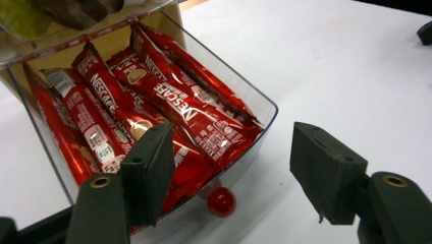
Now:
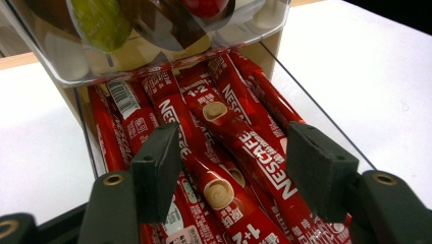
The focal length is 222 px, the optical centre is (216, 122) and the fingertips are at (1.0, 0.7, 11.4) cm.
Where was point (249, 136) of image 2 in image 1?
[161, 85]
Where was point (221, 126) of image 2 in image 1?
[141, 85]
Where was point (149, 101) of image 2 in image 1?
[83, 80]
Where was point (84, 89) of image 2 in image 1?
[22, 77]
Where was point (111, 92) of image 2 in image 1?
[49, 78]
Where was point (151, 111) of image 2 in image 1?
[86, 87]
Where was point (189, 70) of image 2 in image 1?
[118, 54]
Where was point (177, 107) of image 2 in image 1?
[105, 78]
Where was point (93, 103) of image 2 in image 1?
[31, 85]
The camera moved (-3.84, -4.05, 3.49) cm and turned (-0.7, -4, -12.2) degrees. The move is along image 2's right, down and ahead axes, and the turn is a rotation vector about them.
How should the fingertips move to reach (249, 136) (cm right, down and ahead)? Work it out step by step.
Same point in image 1: (161, 85)
Lens distortion: small
With the camera's turn undone = (161, 85) rotated by (0.7, 4, 12.2) degrees = (186, 74)
Parallax in x = 186 - 249 = -63 px
Pixels from centre = 186 - 216 = -30 px
Depth = (focal length * move right - pixels from centre * move ahead) / parallax = (222 * (-3.84) - (-30) * 3.49) / (-63) = (-852.48 - (-104.7)) / (-63) = -747.78 / (-63) = 11.9 cm
Right of the camera = (x - centre x) * depth / focal length = (249 - 216) * 11.9 / 222 = 1.8 cm
Down from the camera = (y - centre y) * depth / focal length = (136 - 122) * 11.9 / 222 = 0.8 cm
From the fingertips = (right, down, depth) - fingertips = (1.8, 0.8, 11.9) - (1.0, 0.7, 11.4) = (0.8, 0.1, 0.5) cm
Between the fingers? maybe
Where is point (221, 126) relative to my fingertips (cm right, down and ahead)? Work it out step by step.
Same point in image 1: (141, 85)
Lens distortion: small
With the camera's turn undone = (141, 85) rotated by (0.7, 4, 12.2) degrees = (167, 70)
Parallax in y = 70 - 126 = -56 px
Pixels from centre = 70 - 122 = -52 px
Depth = (focal length * move down - pixels from centre * move ahead) / parallax = (222 * (-4.05) - (-52) * 3.49) / (-56) = (-899.1 - (-181.48)) / (-56) = -717.62 / (-56) = 12.8 cm
Right of the camera = (x - centre x) * depth / focal length = (221 - 216) * 12.8 / 222 = 0.3 cm
Down from the camera = (y - centre y) * depth / focal length = (126 - 122) * 12.8 / 222 = 0.2 cm
From the fingertips = (right, down, depth) - fingertips = (0.3, 0.2, 12.8) - (1.0, 0.7, 11.4) = (-0.7, -0.5, 1.4) cm
Between the fingers? no
